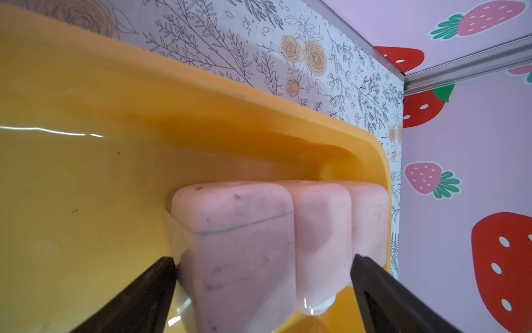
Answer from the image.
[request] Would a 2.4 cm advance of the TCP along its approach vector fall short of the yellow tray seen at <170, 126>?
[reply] yes
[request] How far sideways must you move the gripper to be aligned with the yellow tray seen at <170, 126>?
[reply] It comes to 0.060 m left.
